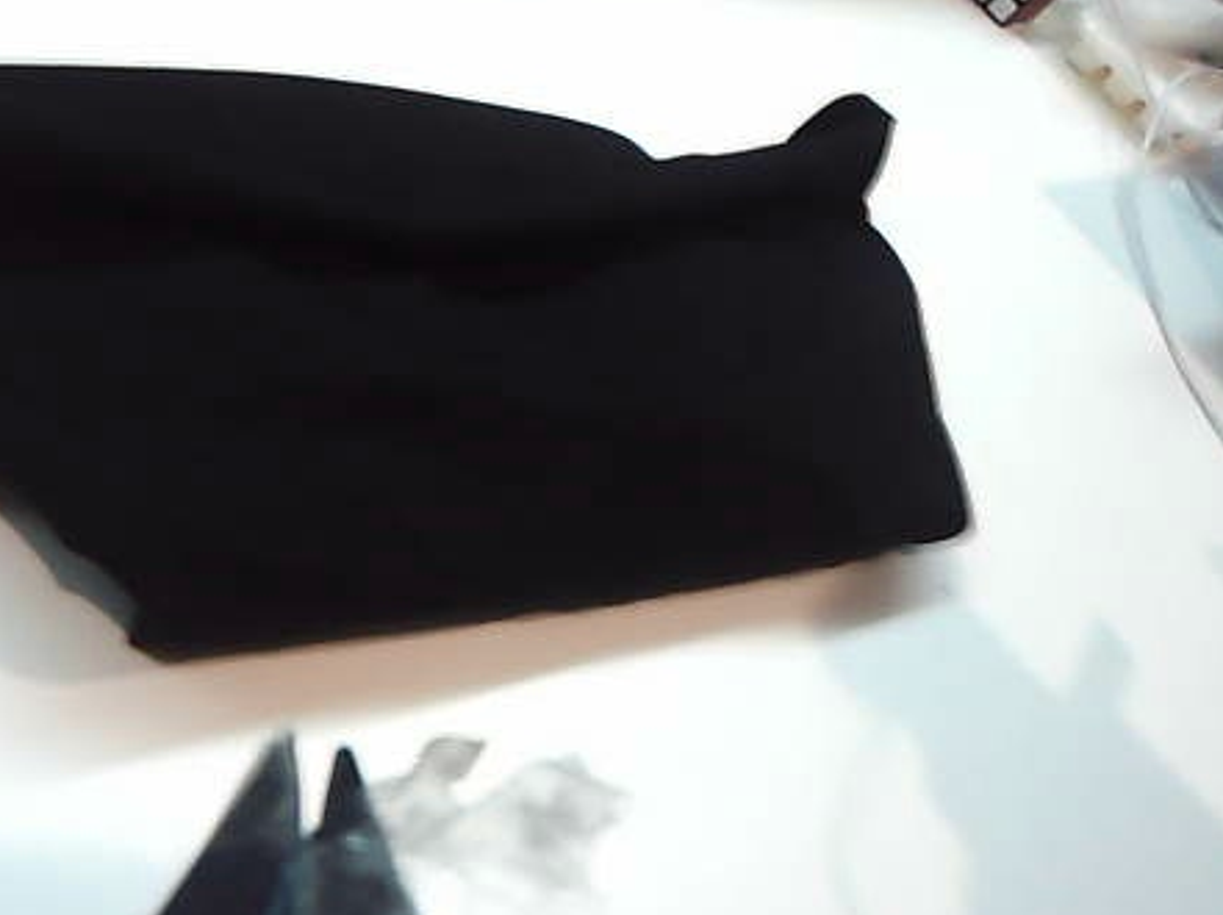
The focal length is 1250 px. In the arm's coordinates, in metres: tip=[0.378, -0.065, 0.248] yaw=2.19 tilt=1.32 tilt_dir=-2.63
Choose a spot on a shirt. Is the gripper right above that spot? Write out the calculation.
Shirt: pixel (303, 359)
Going straight down, the gripper lands: below the image
Error right in the image: about 0.040 m
Error up in the image: about 0.202 m
Image right, in the arm's axes = (cos(yaw), sin(yaw)) = (cos(2.19), sin(2.19)) = (-0.580, 0.814)
Image up, in the arm's axes = (-sin(yaw), cos(yaw)) = (-0.814, -0.580)
Move = error right * image right + error up * image up = 0.040 * (-0.580, 0.814) + 0.202 * (-0.814, -0.580) = (-0.188, -0.085) m
Goal = tip + move = (0.378, -0.065) + (-0.188, -0.085) = (0.190, -0.150) m
Length of the move = sqrt((-0.188)^2 + (-0.085)^2) = 0.206 m
Lined up (within 0.02 m)? 0.206 >= 0.02, so no
